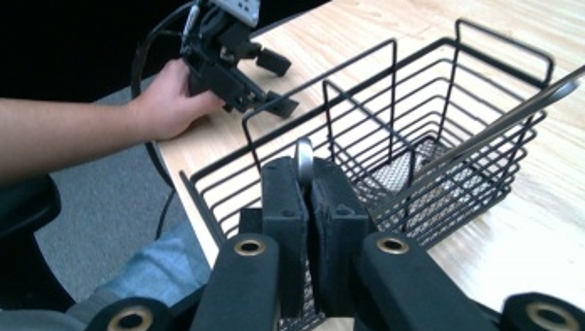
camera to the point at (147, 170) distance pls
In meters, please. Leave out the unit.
1.314
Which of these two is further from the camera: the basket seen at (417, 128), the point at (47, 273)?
point at (47, 273)
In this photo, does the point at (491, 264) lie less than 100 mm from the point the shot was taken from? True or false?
False.
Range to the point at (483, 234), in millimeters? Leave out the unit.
297
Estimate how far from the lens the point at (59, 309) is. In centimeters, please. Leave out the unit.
46.5
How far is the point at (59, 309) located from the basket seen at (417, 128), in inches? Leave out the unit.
19.6
